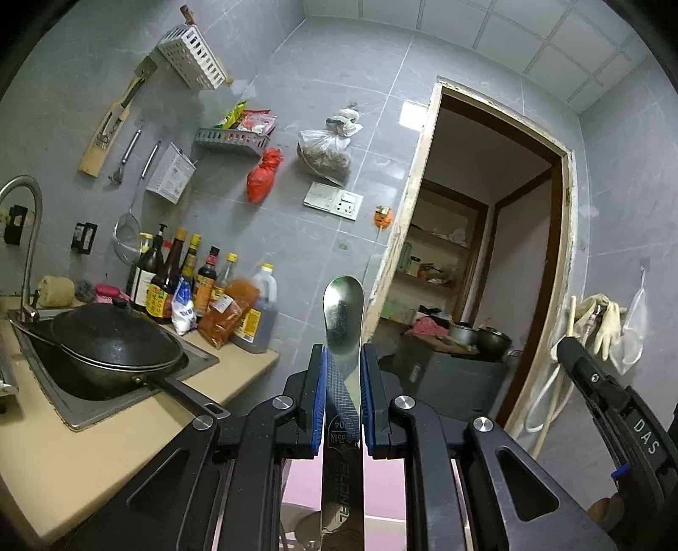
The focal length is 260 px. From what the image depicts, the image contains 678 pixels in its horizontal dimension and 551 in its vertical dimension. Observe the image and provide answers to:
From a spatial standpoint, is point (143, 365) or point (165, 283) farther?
point (165, 283)

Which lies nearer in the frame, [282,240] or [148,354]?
[148,354]

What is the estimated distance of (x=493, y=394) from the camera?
1.107m

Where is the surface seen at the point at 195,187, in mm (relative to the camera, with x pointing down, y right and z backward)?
(-360, -530, -798)

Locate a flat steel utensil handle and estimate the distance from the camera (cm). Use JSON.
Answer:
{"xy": [342, 321], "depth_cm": 13.1}

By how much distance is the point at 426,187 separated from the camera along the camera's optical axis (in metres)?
2.019

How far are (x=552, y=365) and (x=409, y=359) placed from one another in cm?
77.8

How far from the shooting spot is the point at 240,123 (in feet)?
2.350

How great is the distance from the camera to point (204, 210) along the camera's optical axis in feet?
2.609

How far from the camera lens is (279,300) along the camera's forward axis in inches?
30.71

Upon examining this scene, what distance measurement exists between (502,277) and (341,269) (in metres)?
1.326

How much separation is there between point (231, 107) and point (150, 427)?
1.075m

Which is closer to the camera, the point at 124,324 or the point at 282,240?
the point at 124,324

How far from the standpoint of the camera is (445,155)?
70.99 inches

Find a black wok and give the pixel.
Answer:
[114,343]

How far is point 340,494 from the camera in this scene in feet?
0.249

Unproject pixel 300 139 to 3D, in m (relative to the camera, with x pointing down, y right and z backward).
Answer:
(-0.444, -0.122, -0.692)

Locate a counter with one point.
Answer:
(106, 449)

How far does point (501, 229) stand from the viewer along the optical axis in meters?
1.693

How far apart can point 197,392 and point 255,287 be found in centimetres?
42.5
